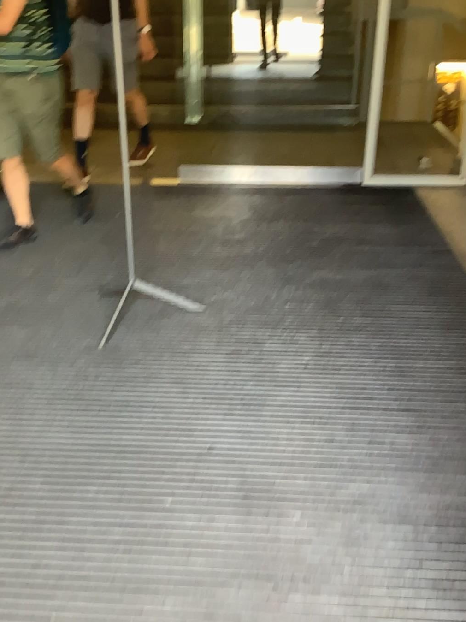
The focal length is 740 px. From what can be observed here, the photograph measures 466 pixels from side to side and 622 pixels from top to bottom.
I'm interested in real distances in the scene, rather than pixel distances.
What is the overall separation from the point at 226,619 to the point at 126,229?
1.81 meters

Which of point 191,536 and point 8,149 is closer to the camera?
point 191,536

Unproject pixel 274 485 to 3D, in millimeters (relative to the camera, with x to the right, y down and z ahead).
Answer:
(122, 510, 2192)

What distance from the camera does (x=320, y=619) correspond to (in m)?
1.77

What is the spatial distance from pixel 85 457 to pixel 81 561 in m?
0.44

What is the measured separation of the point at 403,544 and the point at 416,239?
229 cm

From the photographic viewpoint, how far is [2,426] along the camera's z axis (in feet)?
8.01

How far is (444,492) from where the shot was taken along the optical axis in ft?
7.14

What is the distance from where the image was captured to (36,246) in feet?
12.7

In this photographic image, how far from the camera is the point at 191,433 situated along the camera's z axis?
2422mm

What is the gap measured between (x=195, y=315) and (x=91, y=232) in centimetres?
117

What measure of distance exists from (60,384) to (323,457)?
99 centimetres

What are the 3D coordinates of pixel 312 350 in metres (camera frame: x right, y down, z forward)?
(0.31, 0.15, 2.91)

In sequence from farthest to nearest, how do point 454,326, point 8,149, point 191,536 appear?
1. point 8,149
2. point 454,326
3. point 191,536

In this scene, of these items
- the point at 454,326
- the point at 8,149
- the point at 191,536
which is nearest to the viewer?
the point at 191,536

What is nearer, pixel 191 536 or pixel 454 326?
pixel 191 536

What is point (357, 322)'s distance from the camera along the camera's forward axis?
3117 mm

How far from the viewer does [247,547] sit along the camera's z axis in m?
1.98

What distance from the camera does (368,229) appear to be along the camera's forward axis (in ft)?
13.5

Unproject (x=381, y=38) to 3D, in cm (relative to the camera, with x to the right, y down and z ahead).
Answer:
(94, -171, 461)

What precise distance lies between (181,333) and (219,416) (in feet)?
1.99

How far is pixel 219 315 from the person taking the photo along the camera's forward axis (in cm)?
317
